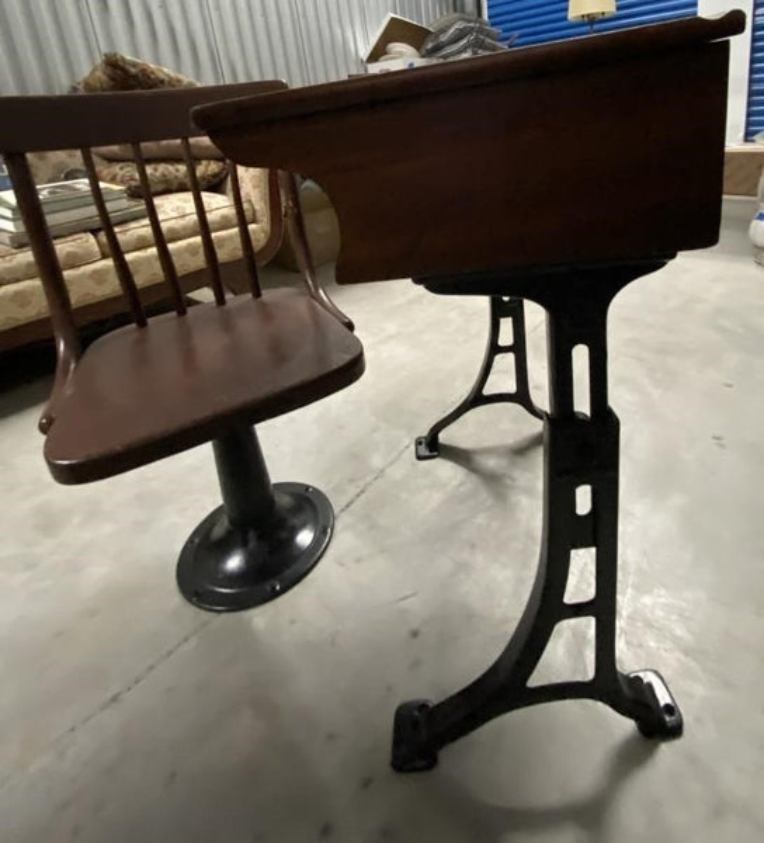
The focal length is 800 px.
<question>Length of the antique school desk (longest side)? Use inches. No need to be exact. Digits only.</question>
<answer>25</answer>
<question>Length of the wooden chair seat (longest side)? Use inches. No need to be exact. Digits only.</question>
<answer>16</answer>
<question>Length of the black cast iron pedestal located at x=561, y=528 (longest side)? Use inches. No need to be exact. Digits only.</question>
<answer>20</answer>
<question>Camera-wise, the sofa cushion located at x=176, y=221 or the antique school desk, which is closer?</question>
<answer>antique school desk</answer>
